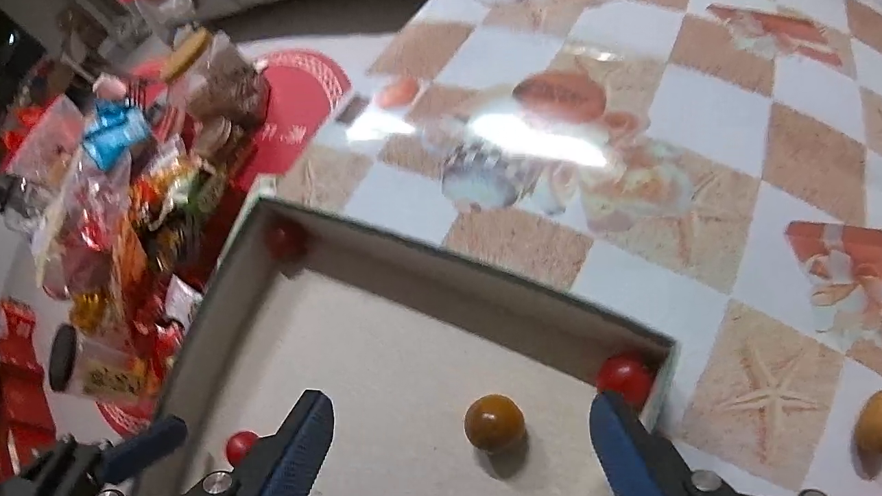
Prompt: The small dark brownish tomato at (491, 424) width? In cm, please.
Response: The small dark brownish tomato at (491, 424): about 2.2 centimeters.

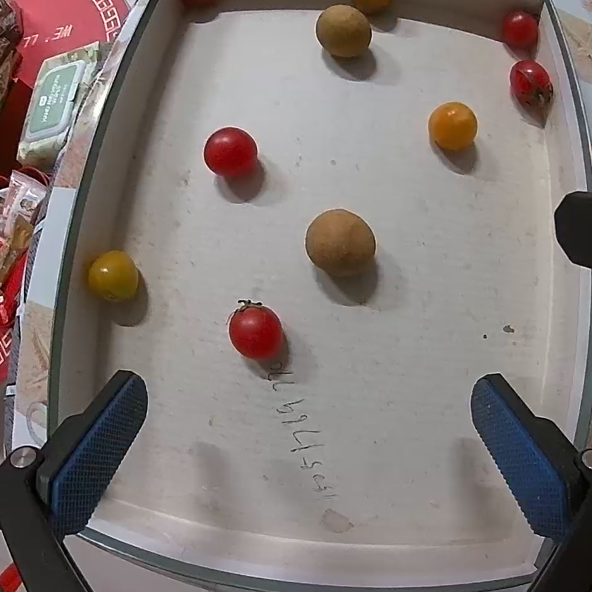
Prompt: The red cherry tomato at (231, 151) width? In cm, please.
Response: The red cherry tomato at (231, 151): about 2.2 centimeters.

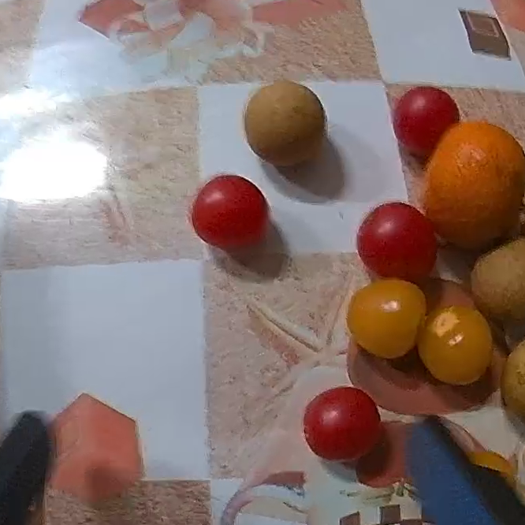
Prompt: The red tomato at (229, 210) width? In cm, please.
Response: The red tomato at (229, 210): about 2.1 centimeters.

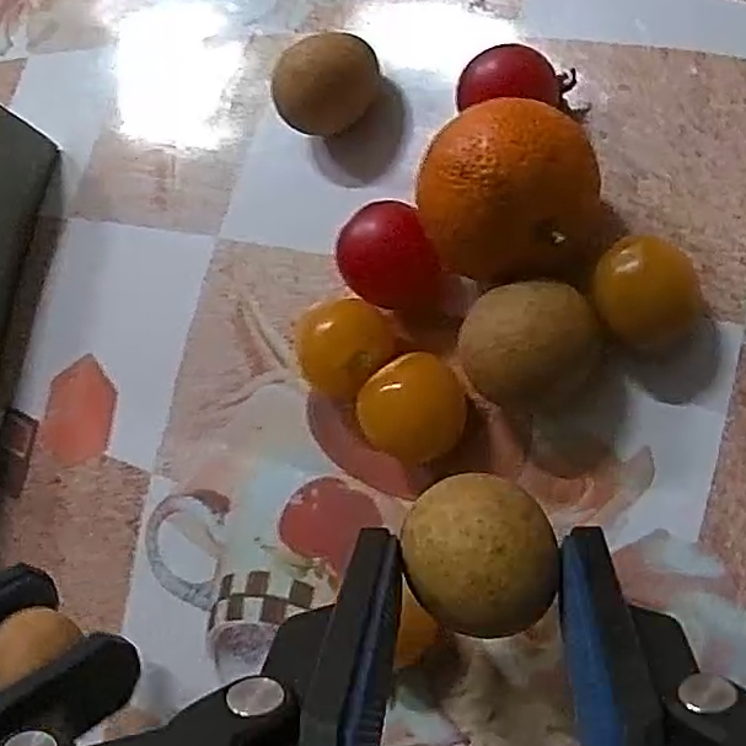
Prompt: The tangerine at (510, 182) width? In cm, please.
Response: The tangerine at (510, 182): about 3.5 centimeters.

